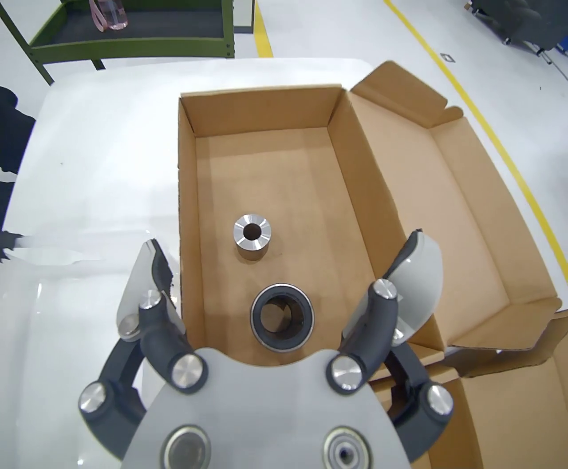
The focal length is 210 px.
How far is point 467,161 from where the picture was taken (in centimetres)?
32.0

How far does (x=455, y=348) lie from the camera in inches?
6.37

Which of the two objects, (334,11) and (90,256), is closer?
(90,256)

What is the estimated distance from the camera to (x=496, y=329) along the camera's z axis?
18.3 cm

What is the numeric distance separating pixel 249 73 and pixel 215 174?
21.1 centimetres

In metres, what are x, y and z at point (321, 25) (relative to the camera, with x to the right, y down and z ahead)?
(0.328, -1.457, 1.485)

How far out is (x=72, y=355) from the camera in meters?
0.202

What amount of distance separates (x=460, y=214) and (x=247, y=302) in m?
0.317

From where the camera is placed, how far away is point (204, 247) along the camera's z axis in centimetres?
24.8

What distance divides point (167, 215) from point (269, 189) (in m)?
0.132

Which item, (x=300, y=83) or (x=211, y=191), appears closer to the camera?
(x=211, y=191)

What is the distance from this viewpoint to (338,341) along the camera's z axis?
8.70 inches

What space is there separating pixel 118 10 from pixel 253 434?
45.46 inches

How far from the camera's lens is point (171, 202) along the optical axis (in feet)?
0.885

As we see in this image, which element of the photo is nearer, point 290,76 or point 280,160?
point 280,160

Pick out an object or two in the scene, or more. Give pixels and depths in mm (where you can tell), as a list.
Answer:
- silver metal bushing [252, 235]: 218 mm
- black ring [282, 317]

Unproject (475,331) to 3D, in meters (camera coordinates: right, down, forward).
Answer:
(0.186, 0.102, 0.182)

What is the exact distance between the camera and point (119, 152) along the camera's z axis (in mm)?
291
